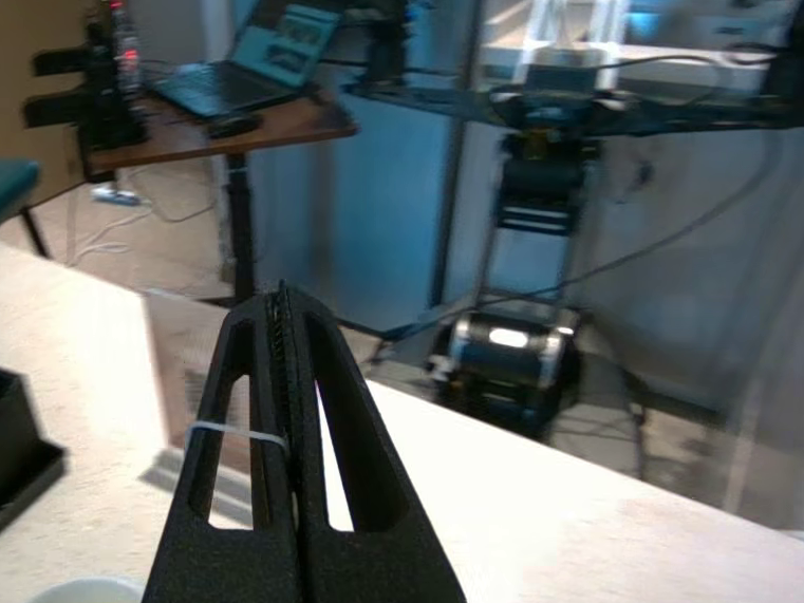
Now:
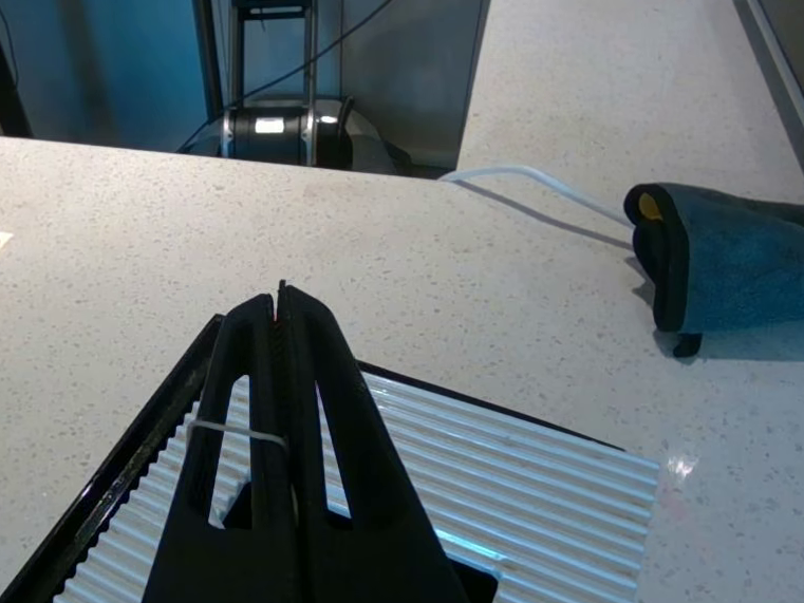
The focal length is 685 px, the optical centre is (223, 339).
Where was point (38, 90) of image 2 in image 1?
[270, 238]
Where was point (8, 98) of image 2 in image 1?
[247, 251]
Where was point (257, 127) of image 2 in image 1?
[494, 335]
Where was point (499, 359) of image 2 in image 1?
out of view
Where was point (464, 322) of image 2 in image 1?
out of view
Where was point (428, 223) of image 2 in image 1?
[785, 595]
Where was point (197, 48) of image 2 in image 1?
[435, 234]
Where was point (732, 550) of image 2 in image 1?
out of view
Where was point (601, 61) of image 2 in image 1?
out of view
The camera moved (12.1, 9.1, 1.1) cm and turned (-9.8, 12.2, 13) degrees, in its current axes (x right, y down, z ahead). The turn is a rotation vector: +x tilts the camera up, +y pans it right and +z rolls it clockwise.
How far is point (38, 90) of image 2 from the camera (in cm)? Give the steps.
Same point in image 1: (270, 238)
Lens distortion: small
Corrected for the turn = (270, 238) rotated by (9.8, -12.2, -13) degrees = (84, 121)
Parallax in x = 84 - 38 = 46 px
Pixels from centre = 84 - 223 = -139 px
Depth = (focal length * move right - pixels from centre * move ahead) / parallax = (685 * 12.1 - (-139) * 1.1) / 46 = (8288.5 - (-152.9)) / 46 = 8441.4 / 46 = 183.5 cm
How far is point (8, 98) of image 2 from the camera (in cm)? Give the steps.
Same point in image 1: (247, 251)
Lens distortion: small
Corrected for the turn = (247, 251) rotated by (9.8, -12.2, -13) degrees = (63, 139)
Parallax in x = 63 - 8 = 55 px
Pixels from centre = 63 - 223 = -160 px
Depth = (focal length * move right - pixels from centre * move ahead) / parallax = (685 * 12.1 - (-160) * 1.1) / 55 = (8288.5 - (-176)) / 55 = 8464.5 / 55 = 153.9 cm
